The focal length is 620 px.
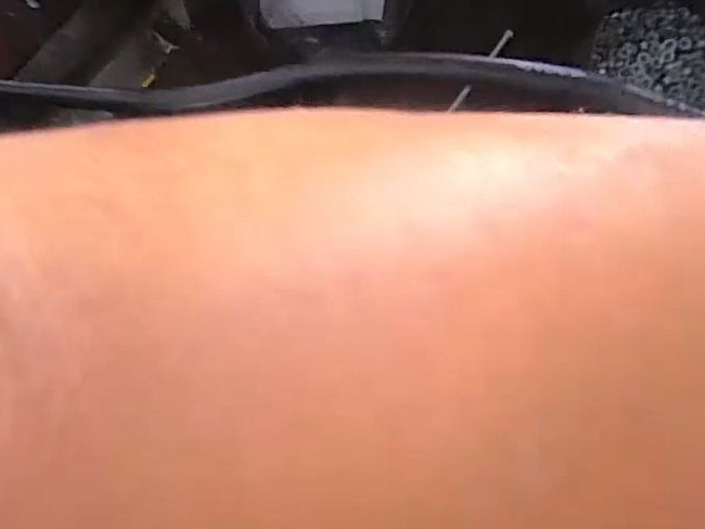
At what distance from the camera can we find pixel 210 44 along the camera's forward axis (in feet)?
1.613

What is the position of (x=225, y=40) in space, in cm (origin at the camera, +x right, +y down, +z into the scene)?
(-10.5, -18.7, 49.2)

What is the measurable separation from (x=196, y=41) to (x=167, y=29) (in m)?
0.031

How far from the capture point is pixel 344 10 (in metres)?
0.501

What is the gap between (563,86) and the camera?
16.6 cm

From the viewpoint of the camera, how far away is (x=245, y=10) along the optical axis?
1.592ft

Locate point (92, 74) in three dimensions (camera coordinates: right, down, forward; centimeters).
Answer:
(-21.9, -16.4, 49.2)

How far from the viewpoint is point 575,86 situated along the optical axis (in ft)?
0.541

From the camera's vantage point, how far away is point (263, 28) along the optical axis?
495 millimetres

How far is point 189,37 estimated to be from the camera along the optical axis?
491 millimetres

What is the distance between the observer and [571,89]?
166 mm

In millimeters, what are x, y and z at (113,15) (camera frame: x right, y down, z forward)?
(-204, -216, 498)

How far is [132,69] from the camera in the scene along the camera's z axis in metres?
0.491
